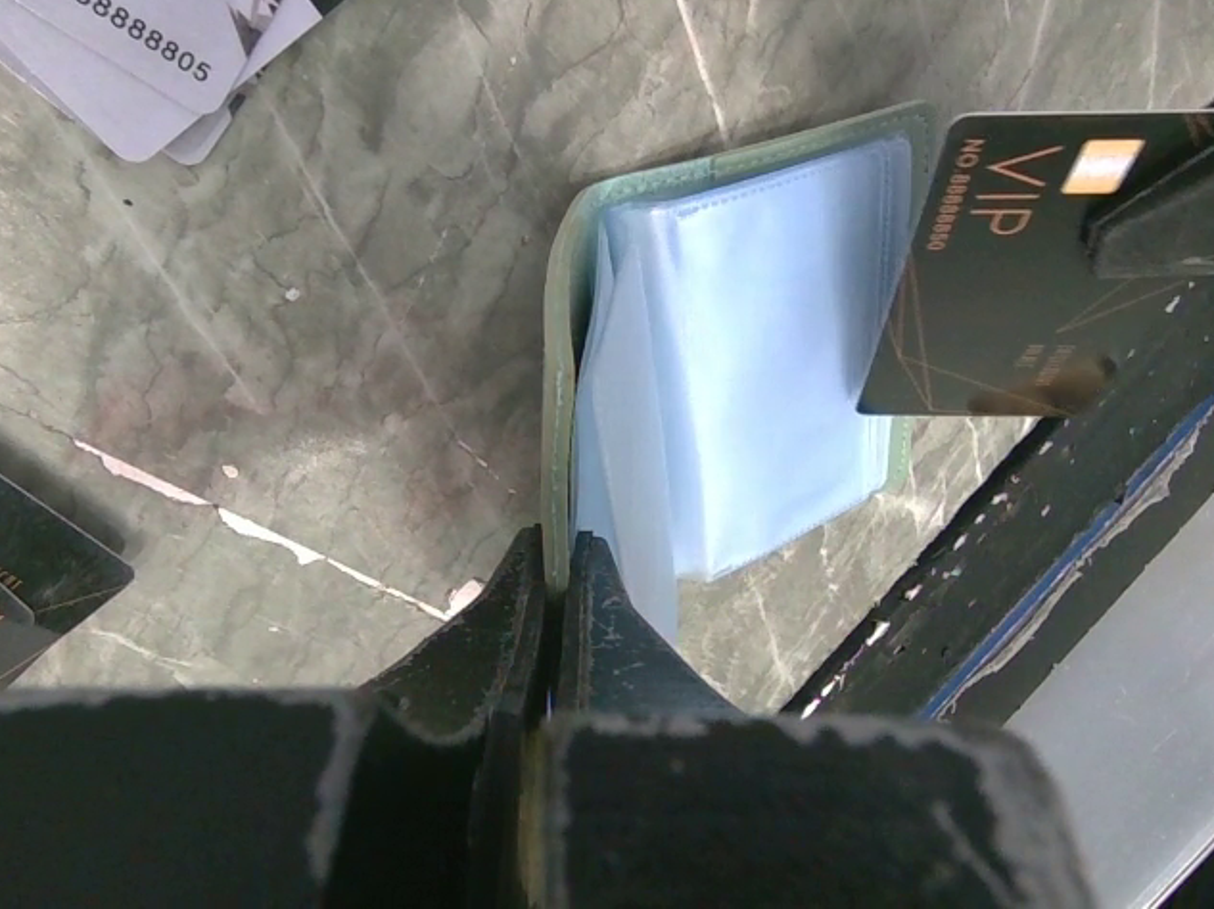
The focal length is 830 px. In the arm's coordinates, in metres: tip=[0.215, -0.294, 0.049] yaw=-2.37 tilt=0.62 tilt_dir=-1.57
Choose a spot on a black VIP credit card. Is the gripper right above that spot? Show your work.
Black VIP credit card: pixel (1009, 334)
Spot straight below the gripper: (495, 461)
Offset right in the picture ≈ 0.099 m
Offset up in the picture ≈ 0.029 m
Picture right, in the arm's axes = (cos(yaw), sin(yaw)) = (cos(-2.37), sin(-2.37)) = (-0.717, -0.697)
Picture up, in the arm's axes = (-sin(yaw), cos(yaw)) = (0.697, -0.717)
Move = offset right * picture right + offset up * picture up = 0.099 * (-0.717, -0.697) + 0.029 * (0.697, -0.717) = (-0.051, -0.090) m
Goal = tip + move = (0.215, -0.294) + (-0.051, -0.090) = (0.164, -0.384) m
Length of the move = sqrt((-0.051)^2 + (-0.090)^2) = 0.103 m
Lined up (within 0.02 m)? 0.103 >= 0.02, so no
